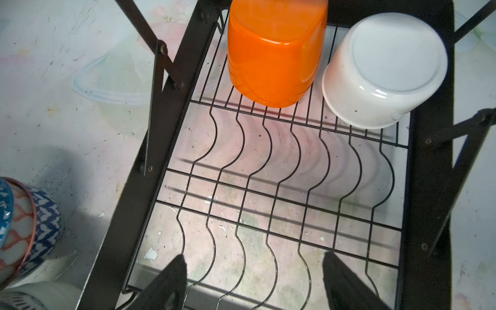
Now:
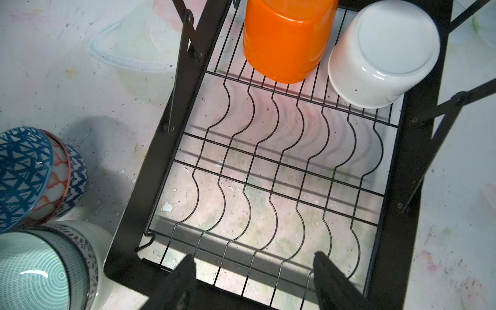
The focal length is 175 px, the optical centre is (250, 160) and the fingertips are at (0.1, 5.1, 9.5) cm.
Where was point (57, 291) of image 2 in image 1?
out of view
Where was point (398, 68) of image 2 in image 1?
[402, 85]
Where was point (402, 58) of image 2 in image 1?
[405, 74]
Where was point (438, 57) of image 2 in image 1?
[446, 71]
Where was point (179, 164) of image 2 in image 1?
[163, 203]
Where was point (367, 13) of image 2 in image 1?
[360, 29]
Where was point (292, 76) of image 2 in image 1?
[283, 99]
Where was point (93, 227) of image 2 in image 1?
[58, 291]
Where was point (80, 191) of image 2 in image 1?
[49, 244]
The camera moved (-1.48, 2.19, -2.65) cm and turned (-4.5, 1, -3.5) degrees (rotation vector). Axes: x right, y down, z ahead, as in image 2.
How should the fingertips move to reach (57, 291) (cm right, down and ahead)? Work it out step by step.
Match in image 1: out of view, so can't triangulate
Estimated depth ~ 15.5 cm
Right of the camera ~ -17.3 cm
Down from the camera ~ 10.8 cm
Offset = (right, down, depth) - fingertips = (-17.3, 10.8, 15.5) - (0.1, 5.1, 9.5) = (-17.4, 5.7, 6.0) cm
Between the fingers? no
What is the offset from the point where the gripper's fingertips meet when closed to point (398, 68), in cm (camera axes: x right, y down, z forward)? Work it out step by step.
Match in image 1: (402, 85)
Lens distortion: small, but non-square pixels can throw off triangulation
Estimated depth ~ 18.5 cm
Right of the camera ~ 15.8 cm
Down from the camera ~ -9.1 cm
Offset = (right, down, depth) - fingertips = (15.8, -9.1, 18.5) - (0.1, 5.1, 9.5) = (15.7, -14.2, 9.0) cm
Between the fingers? no
